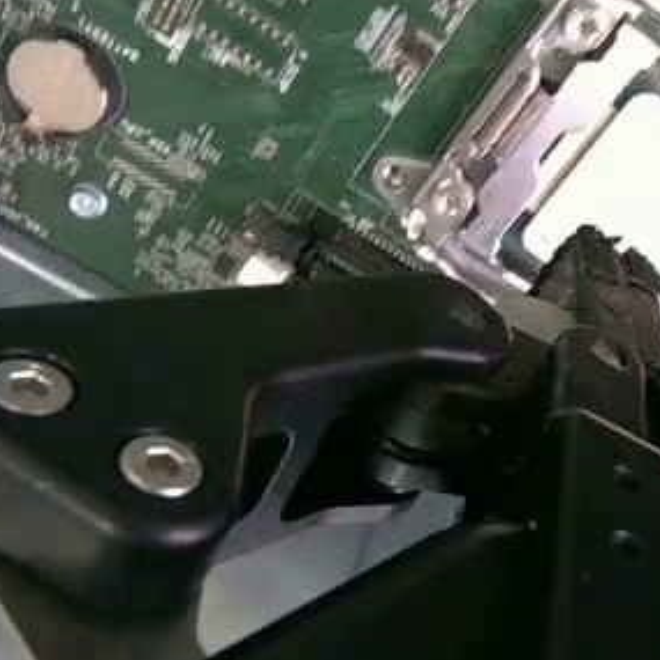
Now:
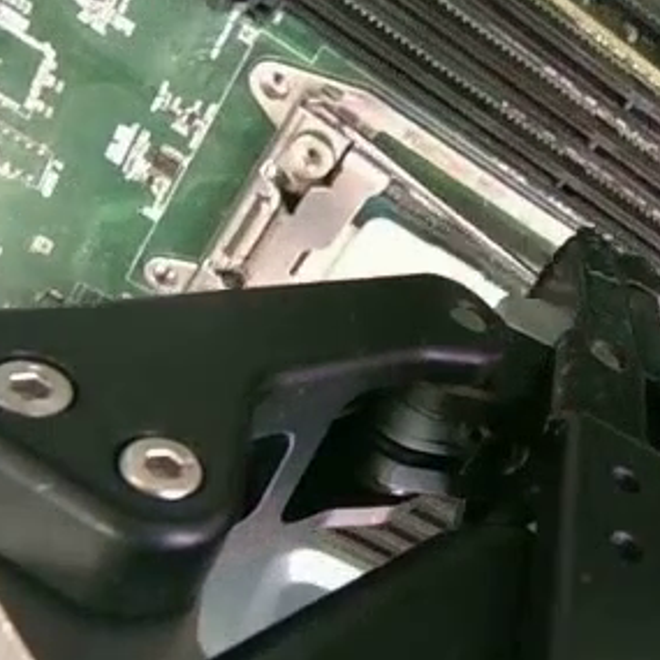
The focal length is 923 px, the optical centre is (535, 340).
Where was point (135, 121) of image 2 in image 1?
[394, 3]
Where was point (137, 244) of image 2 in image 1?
[368, 144]
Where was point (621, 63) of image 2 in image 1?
out of view
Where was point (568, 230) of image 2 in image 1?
out of view
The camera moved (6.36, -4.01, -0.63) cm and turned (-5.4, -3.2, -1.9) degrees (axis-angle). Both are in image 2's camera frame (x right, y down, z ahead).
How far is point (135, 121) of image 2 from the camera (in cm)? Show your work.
Same point in image 1: (394, 3)
Lens distortion: small
Without the rotation = (394, 3) rotated by (5.4, 3.2, 1.9) degrees = (455, -101)
Parallax in x = 455 − 135 = 320 px
Pixels from centre = 455 − 535 = -80 px
Depth = (focal length × move right − pixels from centre × move ahead) ÷ parallax = (923 × 6.36 − (-80) × (-0.63)) ÷ 320 = (5870.28 − 50.4) ÷ 320 = 5819.88 ÷ 320 = 18.2 cm
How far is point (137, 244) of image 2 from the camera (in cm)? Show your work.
Same point in image 1: (368, 144)
Lens distortion: small
Without the rotation = (368, 144) rotated by (5.4, 3.2, 1.9) degrees = (425, 48)
Parallax in x = 425 − 137 = 288 px
Pixels from centre = 425 − 535 = -110 px
Depth = (focal length × move right − pixels from centre × move ahead) ÷ parallax = (923 × 6.36 − (-110) × (-0.63)) ÷ 288 = (5870.28 − 69.3) ÷ 288 = 5800.98 ÷ 288 = 20.1 cm
